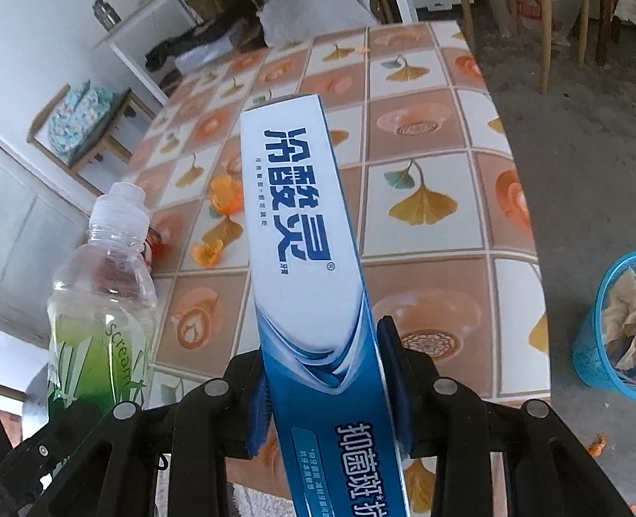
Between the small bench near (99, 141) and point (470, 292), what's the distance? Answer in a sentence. The real-world distance between the small bench near (99, 141) and point (470, 292) is approximately 147.6cm.
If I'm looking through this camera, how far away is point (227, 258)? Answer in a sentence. Looking through the camera, point (227, 258) is about 29.6cm away.
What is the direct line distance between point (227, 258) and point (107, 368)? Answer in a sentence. Measured in 3D, the distance from point (227, 258) to point (107, 368) is 18.2cm.
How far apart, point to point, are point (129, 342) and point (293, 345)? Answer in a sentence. The segment joining point (129, 342) and point (293, 345) has a length of 10.2cm.
